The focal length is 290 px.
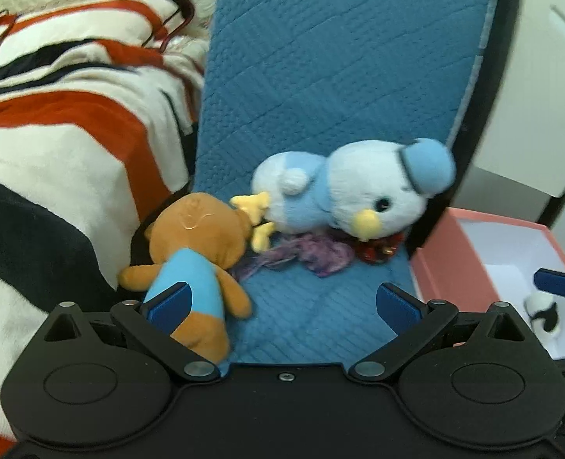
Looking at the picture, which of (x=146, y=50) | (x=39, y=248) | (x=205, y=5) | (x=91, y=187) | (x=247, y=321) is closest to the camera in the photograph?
(x=39, y=248)

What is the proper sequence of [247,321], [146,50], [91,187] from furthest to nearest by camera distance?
[146,50] > [247,321] > [91,187]

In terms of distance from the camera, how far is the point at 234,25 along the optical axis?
11.23 inches

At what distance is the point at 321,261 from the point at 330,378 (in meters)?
0.311

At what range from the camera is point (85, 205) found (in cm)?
22.5

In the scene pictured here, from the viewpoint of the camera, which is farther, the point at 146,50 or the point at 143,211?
the point at 146,50

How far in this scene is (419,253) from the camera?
0.413 m

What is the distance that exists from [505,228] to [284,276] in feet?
1.267

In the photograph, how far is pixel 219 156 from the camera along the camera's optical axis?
39.9 centimetres

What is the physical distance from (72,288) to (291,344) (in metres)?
0.228

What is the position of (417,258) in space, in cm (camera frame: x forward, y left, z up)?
(41.6, -20.9, -4.7)

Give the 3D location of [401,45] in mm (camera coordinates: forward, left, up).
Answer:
(285, -148, 228)

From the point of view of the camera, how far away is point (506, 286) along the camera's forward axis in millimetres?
420

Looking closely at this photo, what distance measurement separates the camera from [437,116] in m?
0.332

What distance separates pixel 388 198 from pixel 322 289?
14.5 centimetres

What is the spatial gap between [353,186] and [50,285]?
0.997ft

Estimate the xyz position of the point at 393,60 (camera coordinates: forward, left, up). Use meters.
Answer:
(0.300, -0.139, 0.210)

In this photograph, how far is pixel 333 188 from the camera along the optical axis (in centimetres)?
31.9

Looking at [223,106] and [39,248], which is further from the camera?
[223,106]

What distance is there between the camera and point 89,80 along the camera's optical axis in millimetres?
310

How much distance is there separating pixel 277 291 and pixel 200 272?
0.116 meters

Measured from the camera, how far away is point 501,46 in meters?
0.223

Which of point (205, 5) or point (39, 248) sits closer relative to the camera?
point (39, 248)
